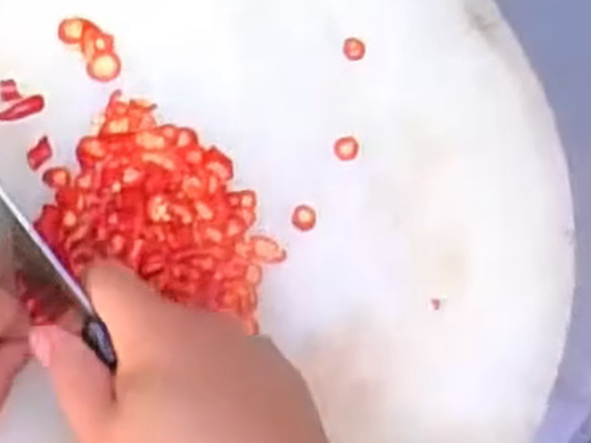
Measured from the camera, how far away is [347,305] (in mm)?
530

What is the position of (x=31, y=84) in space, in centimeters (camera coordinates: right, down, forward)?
(-12.6, -6.6, 48.6)

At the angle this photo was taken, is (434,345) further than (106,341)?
Yes

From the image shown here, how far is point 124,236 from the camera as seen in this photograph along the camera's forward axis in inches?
18.91

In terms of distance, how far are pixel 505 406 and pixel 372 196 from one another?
12.1cm

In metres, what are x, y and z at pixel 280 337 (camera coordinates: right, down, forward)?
(-0.008, 0.057, 0.522)

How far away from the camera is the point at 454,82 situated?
1.809 ft

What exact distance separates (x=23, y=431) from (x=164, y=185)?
133mm

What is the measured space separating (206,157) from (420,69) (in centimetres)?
12.1

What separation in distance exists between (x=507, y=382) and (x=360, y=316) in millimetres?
78

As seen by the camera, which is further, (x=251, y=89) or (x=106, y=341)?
(x=251, y=89)

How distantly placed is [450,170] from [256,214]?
0.100 meters

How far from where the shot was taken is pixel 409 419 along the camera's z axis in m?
0.527

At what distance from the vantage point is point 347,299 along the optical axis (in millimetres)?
530

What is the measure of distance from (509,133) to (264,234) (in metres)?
0.136

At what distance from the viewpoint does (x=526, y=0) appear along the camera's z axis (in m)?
0.712

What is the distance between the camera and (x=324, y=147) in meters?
0.535

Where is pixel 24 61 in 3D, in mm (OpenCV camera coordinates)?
(-129, -77, 487)

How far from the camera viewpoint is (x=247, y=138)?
52.2 cm

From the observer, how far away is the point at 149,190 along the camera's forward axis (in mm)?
491
